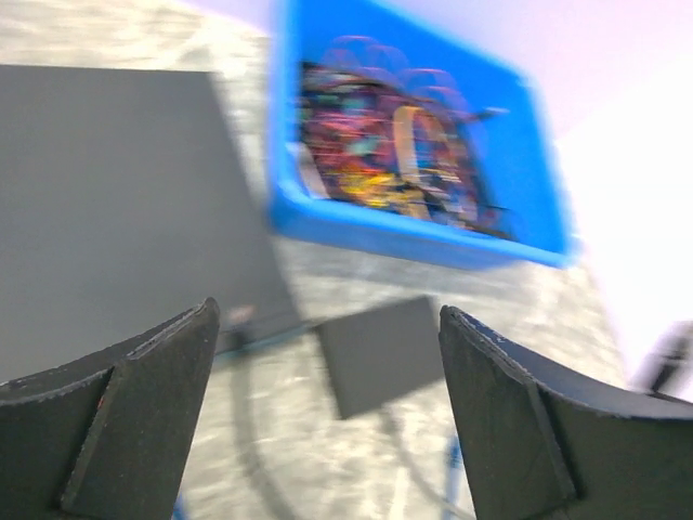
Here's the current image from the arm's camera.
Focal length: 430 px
What distance is the surface at x=646, y=143 from the camera at?
737 millimetres.
Please determine how far apart the surface at x=646, y=143 and the surface at x=525, y=155 are.
315 millimetres.
Is it the case that the surface at x=188, y=436 is closer to the camera than the surface at x=664, y=367? True or false?
True.
Using depth, how far is the surface at x=664, y=367 from the surface at x=118, y=134?
428 millimetres.
In terms of depth, which comes first from the camera: the surface at x=525, y=155 or the surface at x=118, y=134?
The surface at x=118, y=134.
